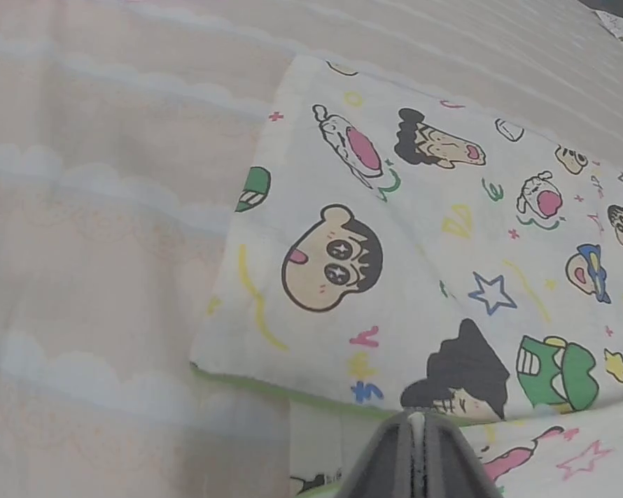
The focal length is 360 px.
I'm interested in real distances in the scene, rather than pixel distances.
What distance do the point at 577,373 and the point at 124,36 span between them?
0.330 metres

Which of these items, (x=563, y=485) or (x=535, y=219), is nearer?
(x=563, y=485)

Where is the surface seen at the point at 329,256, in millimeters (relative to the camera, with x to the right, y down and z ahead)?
(7, 3, 151)

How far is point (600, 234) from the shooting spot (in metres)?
0.206

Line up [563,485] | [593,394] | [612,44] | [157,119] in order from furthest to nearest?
[612,44] → [157,119] → [593,394] → [563,485]

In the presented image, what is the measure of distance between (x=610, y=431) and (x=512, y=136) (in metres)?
0.205

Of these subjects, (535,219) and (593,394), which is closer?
(593,394)

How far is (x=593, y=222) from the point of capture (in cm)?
21.0

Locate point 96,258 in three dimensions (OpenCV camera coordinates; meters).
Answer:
(-0.085, 0.004, 0.140)

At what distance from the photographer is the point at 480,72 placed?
29.3 centimetres

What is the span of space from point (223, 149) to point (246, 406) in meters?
0.119

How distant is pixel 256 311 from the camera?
13.8cm

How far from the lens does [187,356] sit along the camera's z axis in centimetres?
13.0

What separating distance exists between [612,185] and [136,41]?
38.6 centimetres

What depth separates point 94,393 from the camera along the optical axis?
11.7 centimetres

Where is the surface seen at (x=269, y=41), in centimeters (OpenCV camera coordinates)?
(-3.6, -14.3, 23.8)

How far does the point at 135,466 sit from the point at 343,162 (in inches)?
6.04

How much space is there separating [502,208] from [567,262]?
54mm

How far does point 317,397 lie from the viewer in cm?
12.5

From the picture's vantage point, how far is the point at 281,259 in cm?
14.8

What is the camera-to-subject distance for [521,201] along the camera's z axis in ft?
0.672

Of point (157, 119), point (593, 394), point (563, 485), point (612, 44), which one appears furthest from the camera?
point (612, 44)

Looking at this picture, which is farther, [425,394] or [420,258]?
[420,258]
